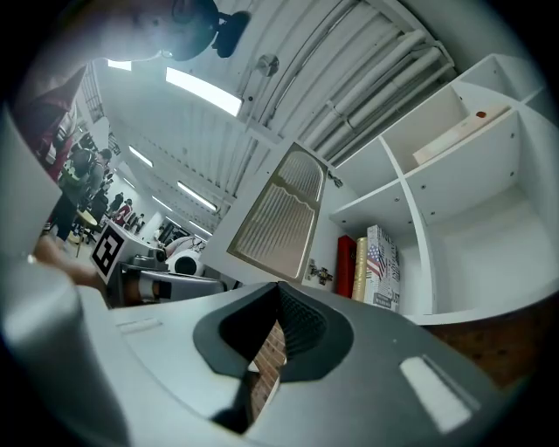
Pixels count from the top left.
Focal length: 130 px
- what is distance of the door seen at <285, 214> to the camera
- Approximately 39.7 centimeters
